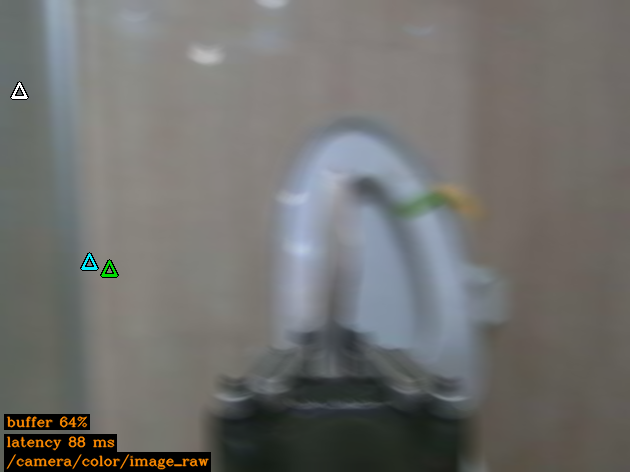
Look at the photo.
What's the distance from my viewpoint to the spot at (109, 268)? 74.5 centimetres
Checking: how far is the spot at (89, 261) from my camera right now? 73.6 centimetres
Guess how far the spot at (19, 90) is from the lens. 61.3 centimetres
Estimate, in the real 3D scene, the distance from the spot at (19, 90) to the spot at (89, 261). 28.4 centimetres
